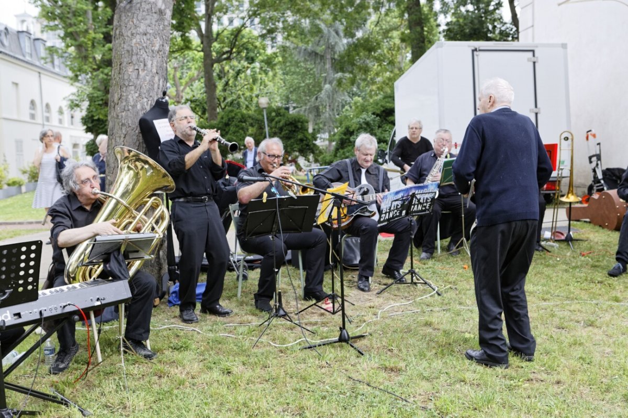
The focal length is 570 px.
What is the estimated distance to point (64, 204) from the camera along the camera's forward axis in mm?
4094

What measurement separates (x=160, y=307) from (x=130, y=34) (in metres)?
2.74

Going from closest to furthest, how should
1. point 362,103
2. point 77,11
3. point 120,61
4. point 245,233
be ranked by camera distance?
point 245,233
point 120,61
point 77,11
point 362,103

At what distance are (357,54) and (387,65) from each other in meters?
1.70

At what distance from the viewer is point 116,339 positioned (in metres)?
4.52

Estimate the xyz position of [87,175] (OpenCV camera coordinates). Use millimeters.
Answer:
(-1664, -246, 4145)

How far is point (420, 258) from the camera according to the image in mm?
7785

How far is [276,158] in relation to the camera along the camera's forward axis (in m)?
5.32

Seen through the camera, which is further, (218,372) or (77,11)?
(77,11)

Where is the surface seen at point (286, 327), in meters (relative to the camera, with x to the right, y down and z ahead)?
(-0.24, 1.03, 4.92)

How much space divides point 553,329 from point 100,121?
20.1 meters

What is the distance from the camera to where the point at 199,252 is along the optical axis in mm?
5121

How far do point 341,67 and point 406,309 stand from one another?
15202 millimetres

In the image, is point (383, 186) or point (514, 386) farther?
point (383, 186)

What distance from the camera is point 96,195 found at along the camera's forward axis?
416 centimetres

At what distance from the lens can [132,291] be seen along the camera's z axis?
4.21m

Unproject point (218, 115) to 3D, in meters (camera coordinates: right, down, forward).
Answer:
(-3.96, -3.86, 23.41)

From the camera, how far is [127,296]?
365 cm

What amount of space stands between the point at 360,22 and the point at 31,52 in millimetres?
31131

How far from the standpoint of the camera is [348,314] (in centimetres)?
536

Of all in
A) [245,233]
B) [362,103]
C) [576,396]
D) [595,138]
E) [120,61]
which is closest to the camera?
[576,396]

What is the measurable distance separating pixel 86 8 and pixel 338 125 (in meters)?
15.0

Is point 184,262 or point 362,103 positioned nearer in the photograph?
point 184,262
